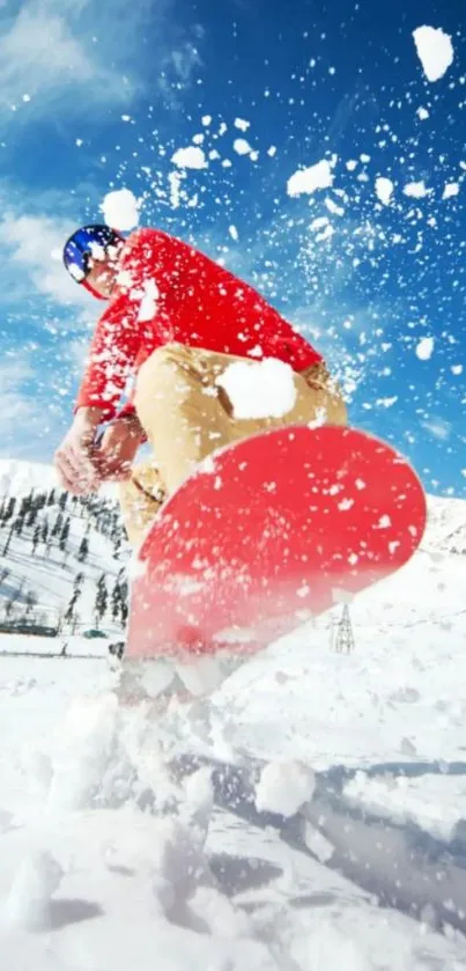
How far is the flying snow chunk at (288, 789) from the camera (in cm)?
207.6
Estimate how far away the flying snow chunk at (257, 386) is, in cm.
253.7
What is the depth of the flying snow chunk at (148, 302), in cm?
264.3
